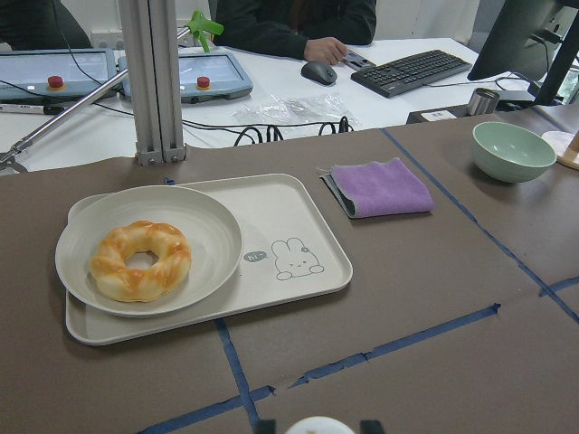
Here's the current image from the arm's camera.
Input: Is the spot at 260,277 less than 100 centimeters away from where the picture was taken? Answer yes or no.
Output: Yes.
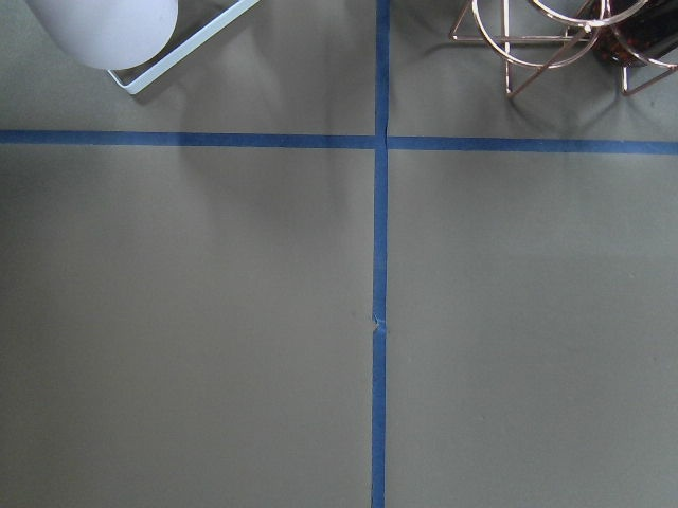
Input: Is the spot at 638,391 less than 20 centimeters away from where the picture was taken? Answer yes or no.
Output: No.
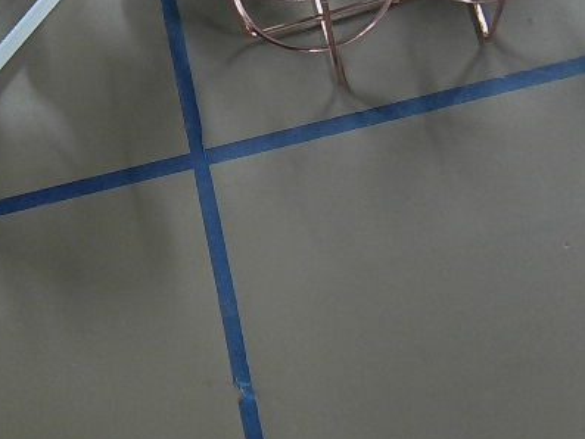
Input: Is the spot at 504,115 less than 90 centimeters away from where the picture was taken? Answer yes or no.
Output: Yes.
